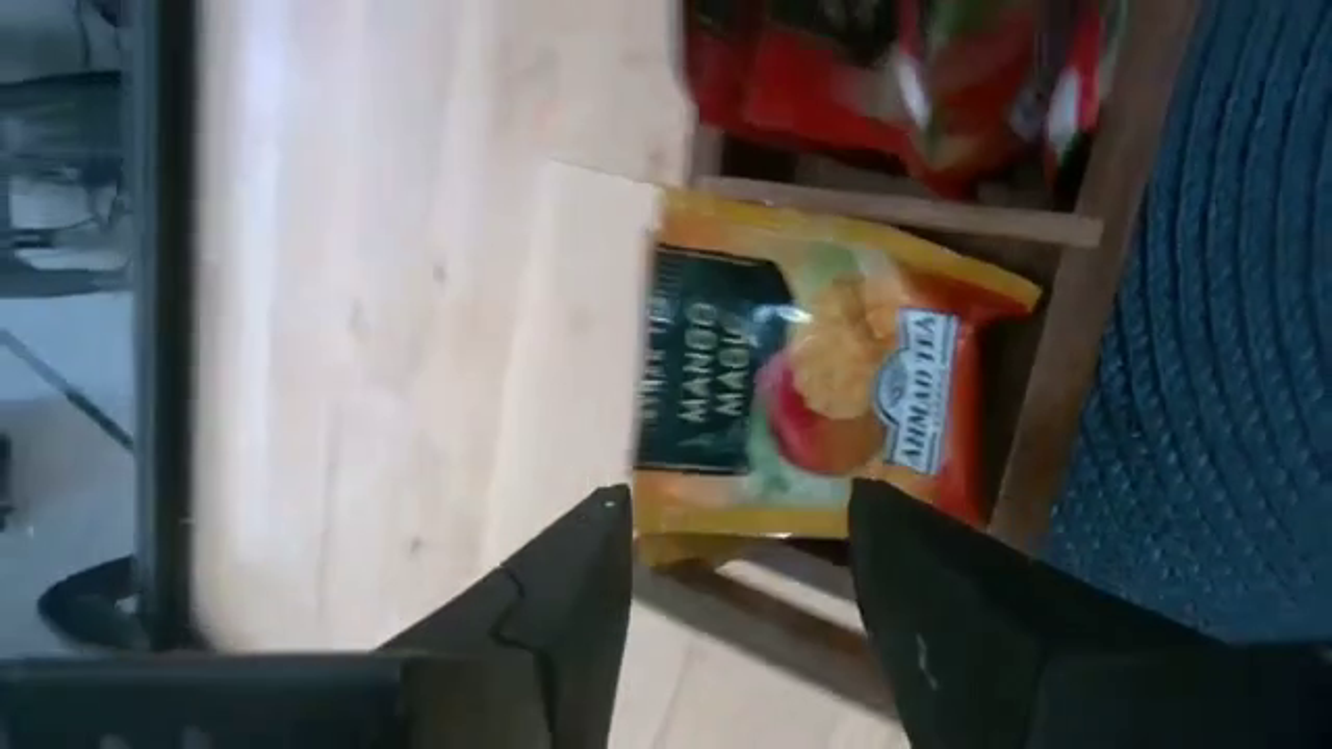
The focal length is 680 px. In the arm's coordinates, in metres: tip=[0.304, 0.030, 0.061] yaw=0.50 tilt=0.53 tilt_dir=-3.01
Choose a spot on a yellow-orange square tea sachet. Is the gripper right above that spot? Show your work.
Yellow-orange square tea sachet: at (821, 392)
Spot straight below the gripper: (766, 474)
Offset right in the image ≈ 0.008 m
Offset up in the image ≈ 0.015 m
Image right, in the arm's axes = (cos(yaw), sin(yaw)) = (cos(0.50), sin(0.50)) = (0.878, 0.479)
Image up, in the arm's axes = (-sin(yaw), cos(yaw)) = (-0.479, 0.878)
Move = offset right · image right + offset up · image up = 0.008 · (0.878, 0.479) + 0.015 · (-0.479, 0.878) = (0.000, 0.017) m
Target = tip + move = (0.304, 0.030) + (0.000, 0.017) = (0.304, 0.047) m
Distance to move = √(0.000² + 0.017²) = 0.017 m
Lined up (within 0.02 m)? 0.017 < 0.02, so yes
